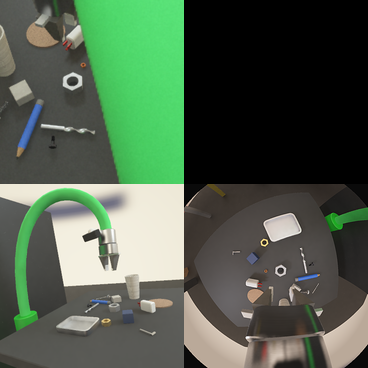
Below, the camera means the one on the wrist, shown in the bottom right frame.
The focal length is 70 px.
- camera-to-point (292, 231) distance: 22.3 centimetres
- camera-to-cube at pixel (253, 257) distance: 23.0 centimetres
- camera-to-marker at pixel (306, 277) distance: 27.3 centimetres
- camera-to-nut at pixel (280, 273) distance: 26.8 centimetres
- camera-to-bolt at pixel (312, 264) distance: 25.8 centimetres
- camera-to-plug at pixel (253, 283) distance: 25.9 centimetres
- z offset point (304, 294) from point (279, 221): 10.9 centimetres
